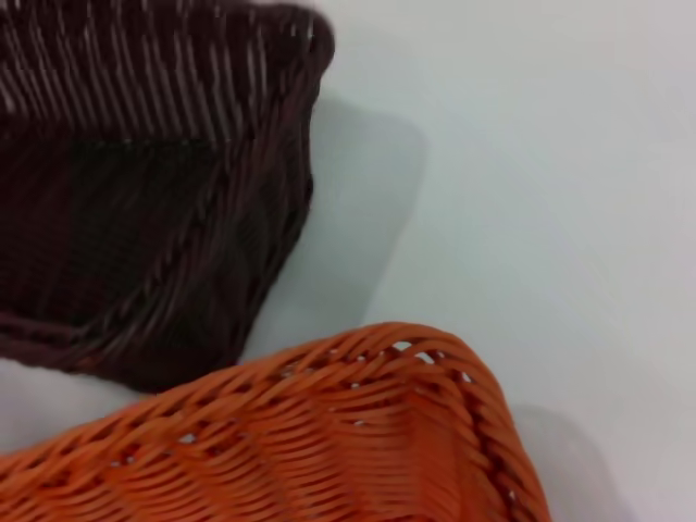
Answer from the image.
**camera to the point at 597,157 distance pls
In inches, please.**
Around 13.6 in

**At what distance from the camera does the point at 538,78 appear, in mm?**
Around 384 mm

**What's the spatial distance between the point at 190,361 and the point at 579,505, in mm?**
Around 164 mm

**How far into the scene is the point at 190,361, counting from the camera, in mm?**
Around 276 mm

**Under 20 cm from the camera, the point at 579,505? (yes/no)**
No

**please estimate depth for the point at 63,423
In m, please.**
Around 0.321 m

